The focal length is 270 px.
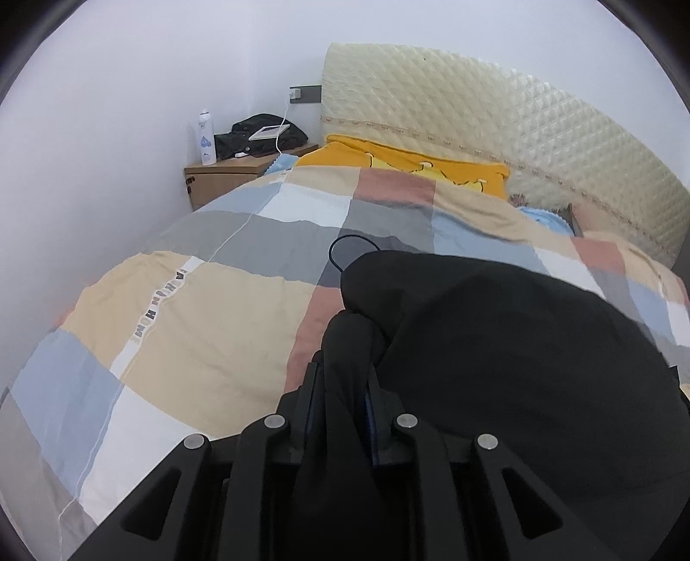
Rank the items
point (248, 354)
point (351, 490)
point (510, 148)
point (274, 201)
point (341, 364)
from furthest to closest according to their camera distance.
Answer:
1. point (510, 148)
2. point (274, 201)
3. point (248, 354)
4. point (341, 364)
5. point (351, 490)

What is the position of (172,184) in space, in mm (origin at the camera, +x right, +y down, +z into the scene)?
(-668, -465, 817)

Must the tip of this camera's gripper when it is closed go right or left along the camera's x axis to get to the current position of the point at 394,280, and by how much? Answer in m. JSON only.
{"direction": "right", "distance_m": 0.033}

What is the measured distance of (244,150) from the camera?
34.09 inches

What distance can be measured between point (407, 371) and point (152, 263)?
0.456 meters

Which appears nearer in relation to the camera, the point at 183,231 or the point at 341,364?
the point at 341,364

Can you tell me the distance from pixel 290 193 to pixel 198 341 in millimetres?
429

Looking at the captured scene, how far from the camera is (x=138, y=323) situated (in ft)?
0.891

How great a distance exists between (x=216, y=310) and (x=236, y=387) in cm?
11.4

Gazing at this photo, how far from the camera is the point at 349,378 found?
0.330ft

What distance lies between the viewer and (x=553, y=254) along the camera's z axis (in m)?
0.472

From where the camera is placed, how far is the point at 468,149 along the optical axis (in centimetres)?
71.2

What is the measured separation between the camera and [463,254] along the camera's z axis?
0.445 metres

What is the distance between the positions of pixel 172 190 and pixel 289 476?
1.123m

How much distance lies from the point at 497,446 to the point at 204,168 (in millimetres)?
1079

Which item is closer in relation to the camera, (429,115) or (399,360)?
(399,360)

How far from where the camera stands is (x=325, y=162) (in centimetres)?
65.3

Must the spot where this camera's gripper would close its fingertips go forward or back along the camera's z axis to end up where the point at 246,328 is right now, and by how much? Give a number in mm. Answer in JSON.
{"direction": "forward", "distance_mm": 151}

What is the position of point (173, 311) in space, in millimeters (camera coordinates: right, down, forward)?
(-216, 13, 290)

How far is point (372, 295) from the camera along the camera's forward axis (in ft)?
0.527

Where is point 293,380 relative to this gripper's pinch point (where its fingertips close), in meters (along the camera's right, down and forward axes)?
(-0.045, 0.041, 0.114)

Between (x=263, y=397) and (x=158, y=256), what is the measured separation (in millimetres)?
345

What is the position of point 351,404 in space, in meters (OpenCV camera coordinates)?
(0.003, 0.037, 0.090)

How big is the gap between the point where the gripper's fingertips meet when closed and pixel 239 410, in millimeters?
136

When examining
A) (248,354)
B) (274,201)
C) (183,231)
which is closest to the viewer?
(248,354)

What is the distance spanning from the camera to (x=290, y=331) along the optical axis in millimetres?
289

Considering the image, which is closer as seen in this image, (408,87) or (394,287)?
(394,287)
